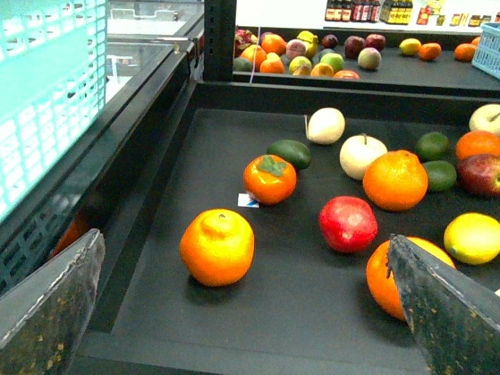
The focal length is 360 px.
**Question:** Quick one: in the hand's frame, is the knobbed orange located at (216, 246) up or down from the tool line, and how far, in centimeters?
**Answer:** 24.1 centimeters down

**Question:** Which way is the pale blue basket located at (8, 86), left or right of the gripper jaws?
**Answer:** left

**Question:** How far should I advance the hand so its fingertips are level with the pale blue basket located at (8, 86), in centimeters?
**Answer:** 20.2 centimeters

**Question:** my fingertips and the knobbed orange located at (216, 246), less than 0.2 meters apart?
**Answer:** no

